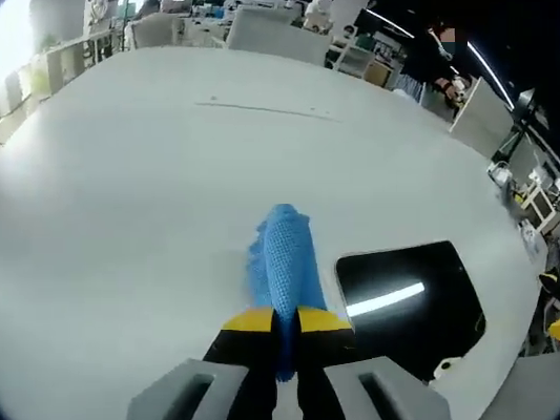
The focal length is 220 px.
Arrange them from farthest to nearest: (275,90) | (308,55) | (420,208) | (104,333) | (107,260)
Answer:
(308,55)
(275,90)
(420,208)
(107,260)
(104,333)

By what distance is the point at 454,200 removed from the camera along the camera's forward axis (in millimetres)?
380

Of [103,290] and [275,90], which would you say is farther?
[275,90]

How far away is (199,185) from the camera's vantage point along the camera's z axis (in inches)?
8.94

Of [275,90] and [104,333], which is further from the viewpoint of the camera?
[275,90]

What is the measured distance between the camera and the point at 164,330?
132 mm

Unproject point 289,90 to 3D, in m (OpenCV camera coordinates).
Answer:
(0.024, -0.298, 0.500)

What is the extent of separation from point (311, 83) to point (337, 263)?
599 millimetres

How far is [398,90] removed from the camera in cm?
117.8

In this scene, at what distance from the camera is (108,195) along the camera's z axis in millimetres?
190

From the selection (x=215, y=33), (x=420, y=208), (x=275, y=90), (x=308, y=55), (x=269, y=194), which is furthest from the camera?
(x=215, y=33)

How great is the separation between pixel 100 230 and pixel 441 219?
47.6 cm

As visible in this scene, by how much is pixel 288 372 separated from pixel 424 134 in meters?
0.816

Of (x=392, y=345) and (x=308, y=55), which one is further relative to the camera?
(x=308, y=55)

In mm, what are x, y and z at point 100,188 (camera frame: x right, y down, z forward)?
(-205, -27, 193)

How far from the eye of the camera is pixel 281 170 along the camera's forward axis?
0.273 meters

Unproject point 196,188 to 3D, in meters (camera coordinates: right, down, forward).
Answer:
(-0.088, -0.023, 0.224)

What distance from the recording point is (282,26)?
0.791 meters

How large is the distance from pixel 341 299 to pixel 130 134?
345 millimetres

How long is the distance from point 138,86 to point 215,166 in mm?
380

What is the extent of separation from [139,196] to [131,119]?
0.641 ft

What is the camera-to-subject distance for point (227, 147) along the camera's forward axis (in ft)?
0.922

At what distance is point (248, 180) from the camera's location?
9.74 inches
